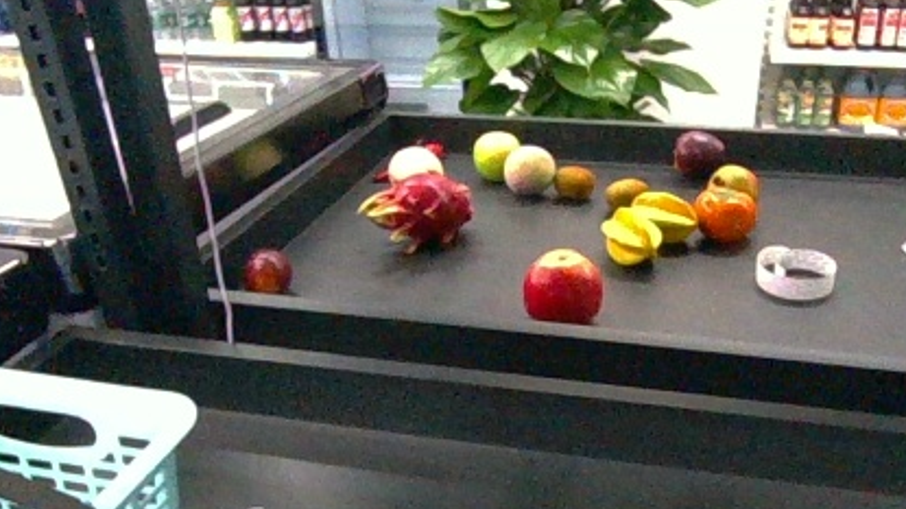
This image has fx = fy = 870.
Prompt: Suppose the dragon fruit at x=422, y=206 leans over sideways onto the red apple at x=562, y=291. Which side of the dragon fruit at x=422, y=206 should be propped, left or right, camera's view?
Response: right

Prompt: Suppose the wrist-camera picture is spun 180 degrees. Of the red apple or the dragon fruit at x=422, y=206, which ends up closer to the image's bottom?
Response: the dragon fruit

Prompt: If detections are sorted by top-left-origin y in descending order, which comes first, the red apple or the dragon fruit at x=422, y=206?
Response: the red apple

